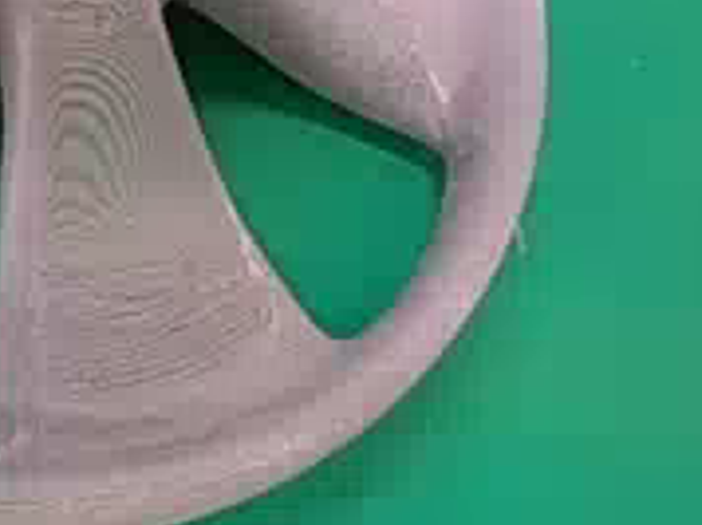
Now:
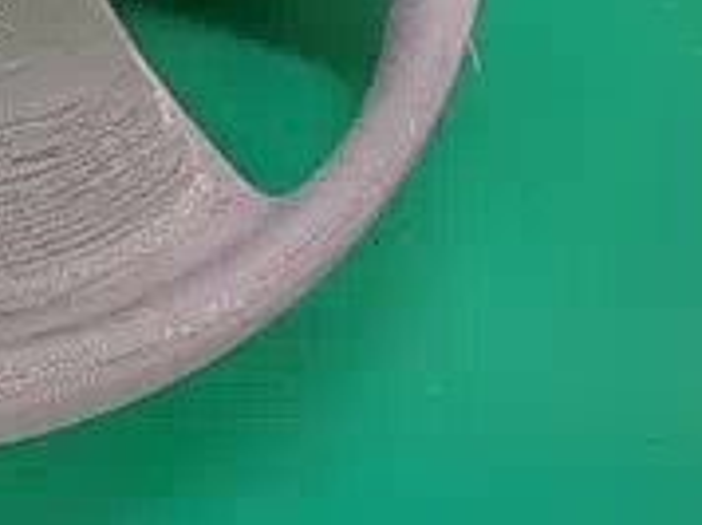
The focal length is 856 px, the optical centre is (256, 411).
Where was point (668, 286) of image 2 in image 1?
out of view
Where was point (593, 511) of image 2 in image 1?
[697, 521]
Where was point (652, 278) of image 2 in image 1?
out of view
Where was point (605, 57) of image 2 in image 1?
[663, 76]
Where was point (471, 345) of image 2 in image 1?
[561, 366]
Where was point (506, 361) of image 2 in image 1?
[597, 379]
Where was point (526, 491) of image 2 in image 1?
[628, 506]
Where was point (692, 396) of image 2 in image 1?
out of view
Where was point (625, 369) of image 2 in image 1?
out of view
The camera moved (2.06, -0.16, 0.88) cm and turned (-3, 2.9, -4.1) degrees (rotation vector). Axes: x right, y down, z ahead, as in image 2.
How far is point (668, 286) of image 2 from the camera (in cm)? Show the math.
Match in image 1: out of view, so can't triangulate
Estimated depth ≈ 35.5 cm
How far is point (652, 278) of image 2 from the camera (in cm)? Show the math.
Match in image 1: out of view, so can't triangulate
Estimated depth ≈ 35.2 cm
